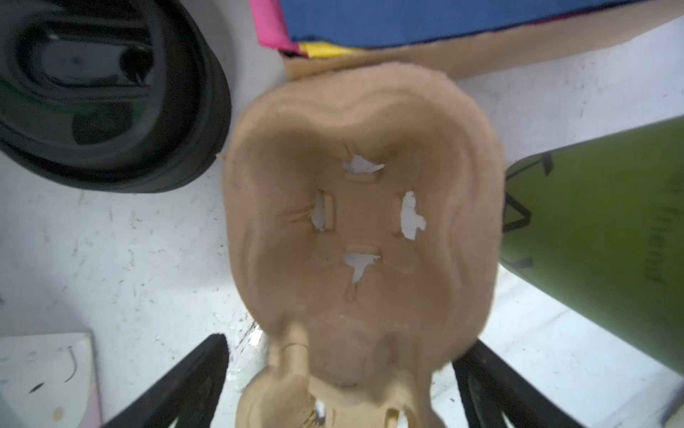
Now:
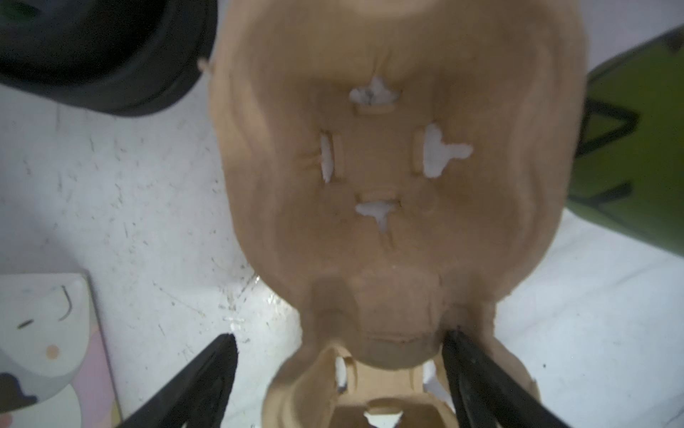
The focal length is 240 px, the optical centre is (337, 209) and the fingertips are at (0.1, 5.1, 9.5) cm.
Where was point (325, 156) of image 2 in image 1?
[318, 210]
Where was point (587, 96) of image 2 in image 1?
[505, 190]
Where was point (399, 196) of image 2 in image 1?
[380, 252]
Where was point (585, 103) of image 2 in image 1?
[504, 196]
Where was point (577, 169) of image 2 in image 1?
[504, 242]
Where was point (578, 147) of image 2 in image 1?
[501, 226]
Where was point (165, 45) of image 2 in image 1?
[194, 151]
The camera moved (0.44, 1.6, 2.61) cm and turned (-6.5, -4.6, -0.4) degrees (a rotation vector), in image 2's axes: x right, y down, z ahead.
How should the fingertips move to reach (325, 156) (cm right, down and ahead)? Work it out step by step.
Match in image 1: (318, 210)
Lens distortion: small, but non-square pixels can throw off triangulation
Depth by eye: about 10.9 cm
Right of the camera: about -0.5 cm
Down from the camera: about -2.2 cm
Offset = (right, down, depth) - fingertips = (-0.5, -2.2, 10.9) - (0.1, 5.1, 9.5) = (-0.6, -7.3, 1.4) cm
Between the fingers? no
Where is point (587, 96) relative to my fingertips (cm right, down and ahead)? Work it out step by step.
Match in image 1: (505, 190)
Lens distortion: small
With the camera's turn undone = (505, 190) rotated by (6.5, 4.6, 0.4) degrees = (539, 161)
Parallax in y = 161 - 96 = 65 px
Pixels from centre = 161 - 209 = -48 px
Depth = (focal length * move down - pixels from centre * move ahead) / parallax = (240 * 1.6 - (-48) * 2.61) / 65 = (384 - (-125.28)) / 65 = 509.28 / 65 = 7.8 cm
Right of the camera: about 8.2 cm
Down from the camera: about -3.4 cm
Offset = (right, down, depth) - fingertips = (8.2, -3.4, 7.8) - (0.1, 5.1, 9.5) = (8.1, -8.5, -1.7) cm
Between the fingers? no
